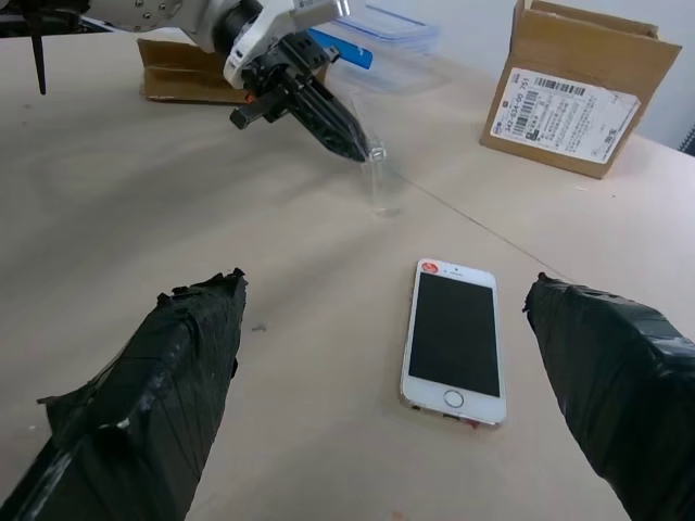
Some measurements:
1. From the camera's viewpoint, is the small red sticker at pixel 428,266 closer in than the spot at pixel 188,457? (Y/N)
N
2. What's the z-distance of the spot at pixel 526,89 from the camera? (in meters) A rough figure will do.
0.41 meters
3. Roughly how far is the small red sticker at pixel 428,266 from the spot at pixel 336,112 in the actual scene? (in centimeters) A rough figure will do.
14 centimeters
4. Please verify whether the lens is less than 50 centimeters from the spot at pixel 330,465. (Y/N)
Y
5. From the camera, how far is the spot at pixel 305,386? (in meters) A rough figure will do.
0.21 meters
